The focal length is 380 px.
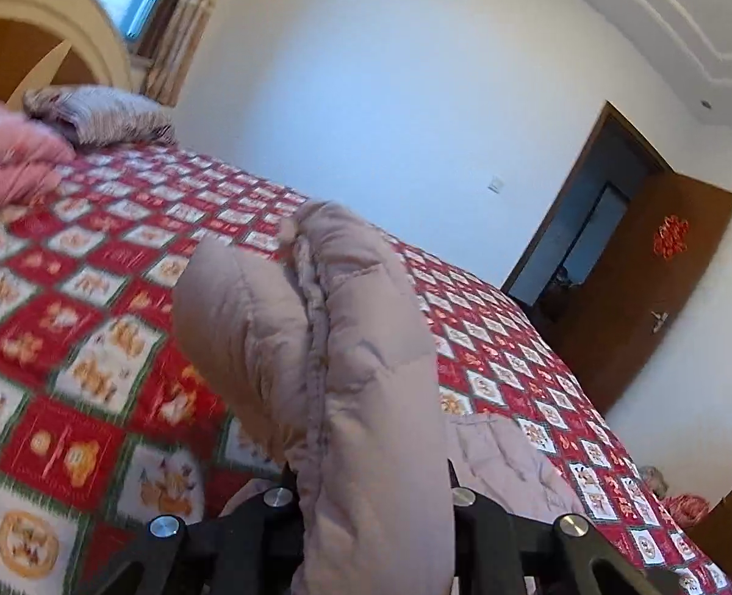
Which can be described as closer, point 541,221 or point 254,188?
point 254,188

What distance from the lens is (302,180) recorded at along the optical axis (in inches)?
77.47

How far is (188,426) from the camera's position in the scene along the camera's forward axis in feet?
0.942

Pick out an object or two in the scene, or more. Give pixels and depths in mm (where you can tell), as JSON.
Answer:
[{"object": "brown door", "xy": [648, 285], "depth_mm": 1961}, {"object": "puffy beige coat", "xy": [355, 370]}]

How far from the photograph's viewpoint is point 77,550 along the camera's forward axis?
14.5 centimetres

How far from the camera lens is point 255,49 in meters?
1.587

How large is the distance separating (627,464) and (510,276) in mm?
1862

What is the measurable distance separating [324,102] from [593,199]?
3.263 metres

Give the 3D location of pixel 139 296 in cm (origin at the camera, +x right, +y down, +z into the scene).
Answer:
(-27.6, -0.6, 40.1)

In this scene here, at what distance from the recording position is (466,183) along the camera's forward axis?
210.0cm

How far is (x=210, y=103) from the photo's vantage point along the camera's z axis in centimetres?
167.9

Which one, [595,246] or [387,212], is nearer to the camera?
[387,212]

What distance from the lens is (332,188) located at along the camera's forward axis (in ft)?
6.614

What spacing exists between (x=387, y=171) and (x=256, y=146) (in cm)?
72.8

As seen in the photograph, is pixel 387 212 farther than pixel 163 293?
Yes

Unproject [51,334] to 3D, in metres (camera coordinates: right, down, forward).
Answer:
(-0.315, 0.029, 0.278)

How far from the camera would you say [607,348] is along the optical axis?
84.14 inches

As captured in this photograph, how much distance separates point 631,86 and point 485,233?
5.224 feet
